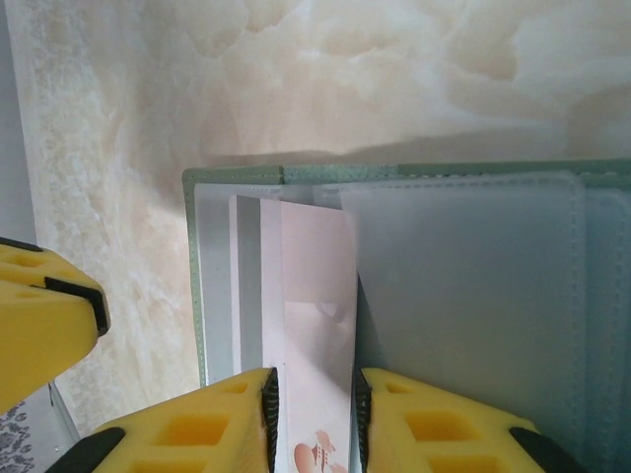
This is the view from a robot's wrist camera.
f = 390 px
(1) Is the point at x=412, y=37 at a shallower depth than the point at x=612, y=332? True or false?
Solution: False
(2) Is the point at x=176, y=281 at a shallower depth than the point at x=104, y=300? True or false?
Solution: False
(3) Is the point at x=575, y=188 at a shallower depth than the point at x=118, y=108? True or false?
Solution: True
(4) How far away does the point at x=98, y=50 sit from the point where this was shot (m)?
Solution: 0.230m
